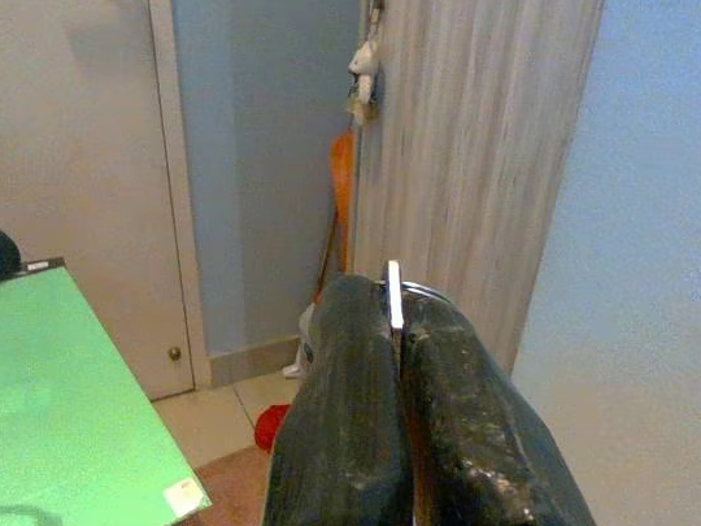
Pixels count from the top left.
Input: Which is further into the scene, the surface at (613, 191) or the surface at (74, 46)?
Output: Farther: the surface at (74, 46)
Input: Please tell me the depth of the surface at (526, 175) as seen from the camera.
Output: 22.1 inches or so.
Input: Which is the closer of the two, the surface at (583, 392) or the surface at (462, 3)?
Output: The surface at (583, 392) is closer to the camera.
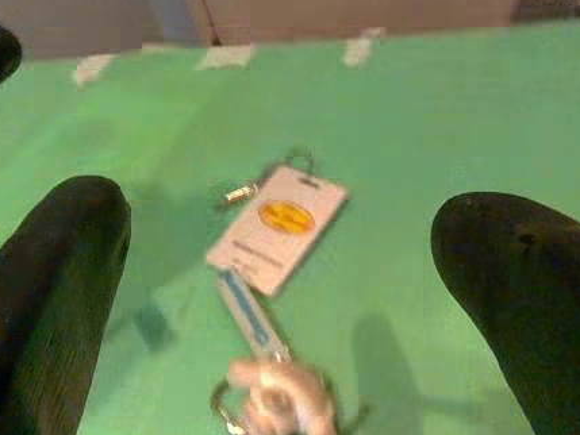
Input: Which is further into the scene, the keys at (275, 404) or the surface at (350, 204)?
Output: Farther: the surface at (350, 204)
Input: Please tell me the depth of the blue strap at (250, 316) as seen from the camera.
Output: 10.7 inches or so.
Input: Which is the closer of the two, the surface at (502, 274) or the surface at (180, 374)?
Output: The surface at (502, 274) is closer to the camera.
